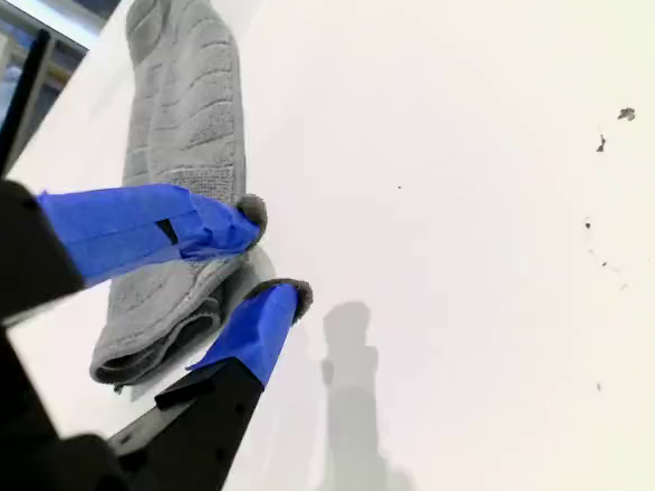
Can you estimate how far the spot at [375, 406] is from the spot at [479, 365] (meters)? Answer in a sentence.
The actual distance between the spot at [479, 365] and the spot at [375, 406] is close to 0.035 m.
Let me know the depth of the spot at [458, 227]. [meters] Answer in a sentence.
The distance from the camera to the spot at [458, 227] is 0.151 m.
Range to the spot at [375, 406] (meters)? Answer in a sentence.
From the viewpoint of this photo, the spot at [375, 406] is 0.148 m away.
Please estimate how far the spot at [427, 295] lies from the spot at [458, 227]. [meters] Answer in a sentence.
As the crow flies, the spot at [427, 295] to the spot at [458, 227] is 0.022 m.
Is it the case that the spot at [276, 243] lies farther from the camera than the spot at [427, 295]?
yes
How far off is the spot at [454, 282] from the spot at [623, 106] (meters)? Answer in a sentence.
The actual distance between the spot at [623, 106] and the spot at [454, 282] is close to 0.063 m.
